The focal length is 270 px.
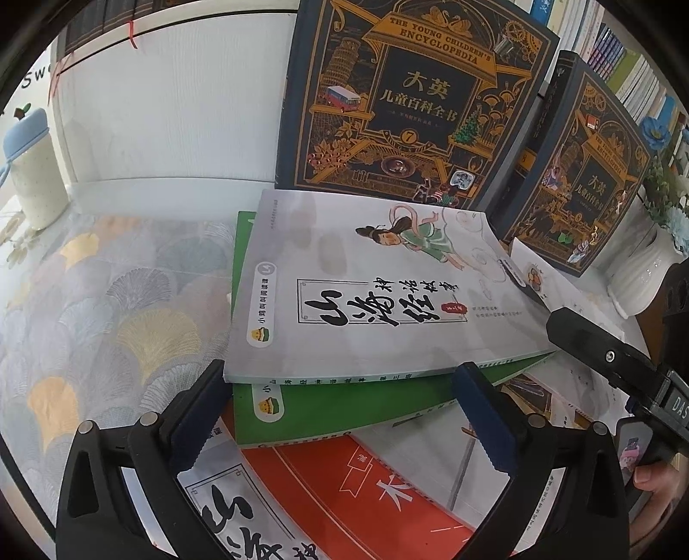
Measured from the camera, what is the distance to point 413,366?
112mm

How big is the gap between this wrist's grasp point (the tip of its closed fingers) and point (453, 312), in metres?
0.07

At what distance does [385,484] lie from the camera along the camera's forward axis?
8.6cm

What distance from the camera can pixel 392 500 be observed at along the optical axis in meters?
0.08

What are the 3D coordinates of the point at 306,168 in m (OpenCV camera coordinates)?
(-0.030, -0.102, 0.209)

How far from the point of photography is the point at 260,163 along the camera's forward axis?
0.22 metres

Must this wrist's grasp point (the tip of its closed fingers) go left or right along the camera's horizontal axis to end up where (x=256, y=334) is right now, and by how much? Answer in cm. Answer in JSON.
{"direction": "left", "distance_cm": 3.7}

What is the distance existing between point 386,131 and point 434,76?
0.06 meters

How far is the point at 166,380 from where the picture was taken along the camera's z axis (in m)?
0.10

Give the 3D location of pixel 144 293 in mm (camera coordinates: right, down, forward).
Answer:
(-127, 3, 135)

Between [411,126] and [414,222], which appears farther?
[414,222]

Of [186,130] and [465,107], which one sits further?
[186,130]

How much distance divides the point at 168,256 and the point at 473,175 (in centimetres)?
26.4

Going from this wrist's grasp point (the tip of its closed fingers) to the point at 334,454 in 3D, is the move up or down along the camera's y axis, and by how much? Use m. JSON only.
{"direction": "down", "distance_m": 0.033}

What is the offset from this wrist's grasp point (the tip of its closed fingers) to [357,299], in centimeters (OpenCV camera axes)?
(0.8, -2.9, 0.7)

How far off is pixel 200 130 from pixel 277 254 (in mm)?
163

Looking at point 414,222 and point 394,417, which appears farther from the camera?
point 414,222

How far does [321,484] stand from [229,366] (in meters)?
0.06

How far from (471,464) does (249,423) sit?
4.02 inches

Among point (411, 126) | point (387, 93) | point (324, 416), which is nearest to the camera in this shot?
point (324, 416)

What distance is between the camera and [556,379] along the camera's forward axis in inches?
5.20

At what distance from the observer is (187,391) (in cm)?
7.9

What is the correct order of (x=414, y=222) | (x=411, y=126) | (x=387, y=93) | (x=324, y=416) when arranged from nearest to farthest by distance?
(x=324, y=416) → (x=387, y=93) → (x=411, y=126) → (x=414, y=222)

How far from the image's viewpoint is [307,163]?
204 millimetres

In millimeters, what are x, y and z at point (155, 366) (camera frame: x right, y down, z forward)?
(-96, 41, 108)

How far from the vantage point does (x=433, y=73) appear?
0.451 ft

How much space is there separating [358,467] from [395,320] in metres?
0.07
